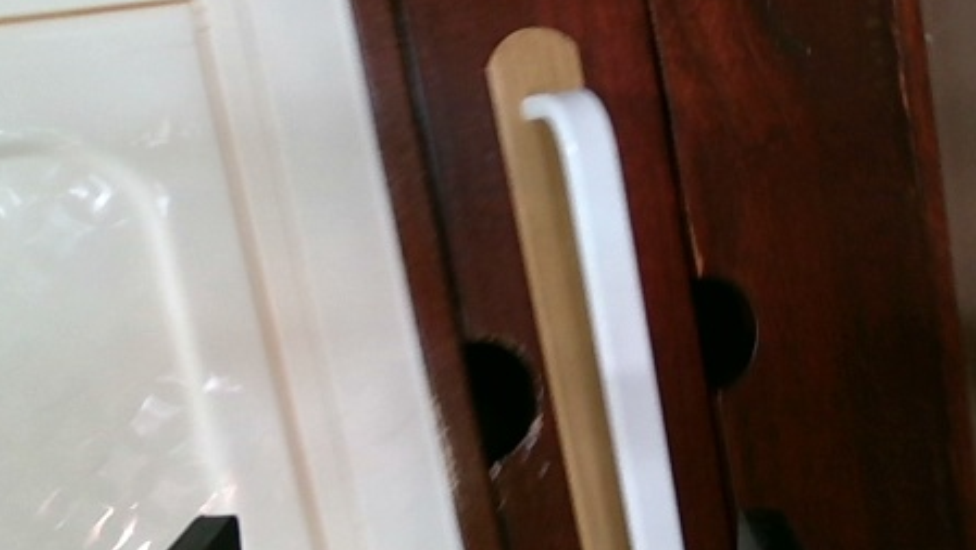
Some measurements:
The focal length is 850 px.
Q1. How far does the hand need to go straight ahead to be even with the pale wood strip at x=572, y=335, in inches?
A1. Roughly 4.0 inches.

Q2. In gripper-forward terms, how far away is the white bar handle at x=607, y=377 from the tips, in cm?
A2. I'd say 8.0 centimeters.

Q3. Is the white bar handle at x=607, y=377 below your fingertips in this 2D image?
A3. No.

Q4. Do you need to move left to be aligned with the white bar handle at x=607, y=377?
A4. No

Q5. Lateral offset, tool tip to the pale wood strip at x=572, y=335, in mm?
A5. 21 millimeters right or so.

